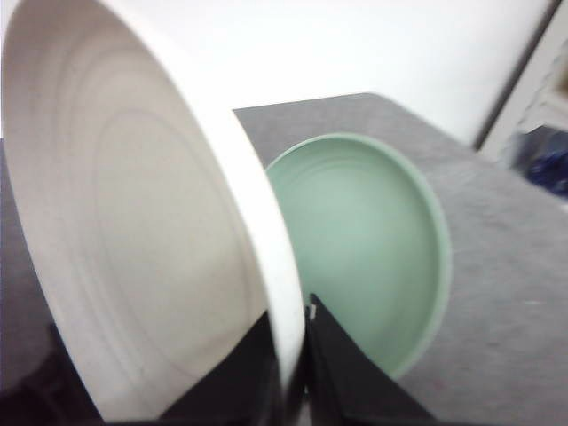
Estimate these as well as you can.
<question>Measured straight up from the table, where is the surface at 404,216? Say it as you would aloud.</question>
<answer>fifteen centimetres</answer>
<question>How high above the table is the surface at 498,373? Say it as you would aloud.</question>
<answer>zero centimetres</answer>
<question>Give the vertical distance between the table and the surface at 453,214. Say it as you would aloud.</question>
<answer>zero centimetres</answer>
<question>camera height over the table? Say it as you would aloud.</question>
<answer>thirty-two centimetres</answer>
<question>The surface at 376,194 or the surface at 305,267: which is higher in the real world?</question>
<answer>the surface at 376,194</answer>
